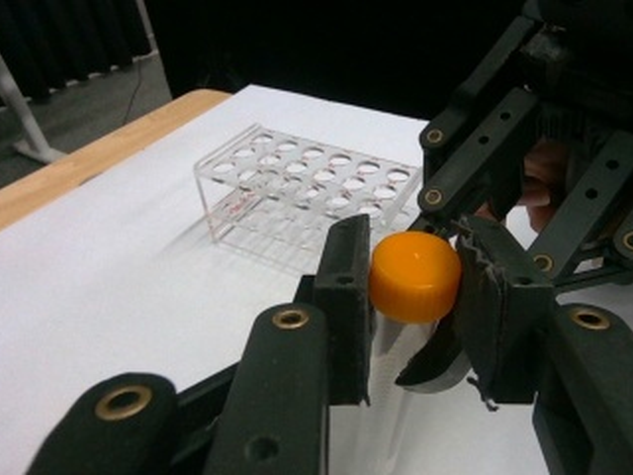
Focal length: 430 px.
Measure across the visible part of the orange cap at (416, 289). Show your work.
Real size ≈ 2.1 cm
Opposite edges: (416, 232), (416, 323)
Apparent size = 323 − 232 = 91 px
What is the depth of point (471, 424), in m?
0.246
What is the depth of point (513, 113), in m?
0.139
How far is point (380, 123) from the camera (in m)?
0.525
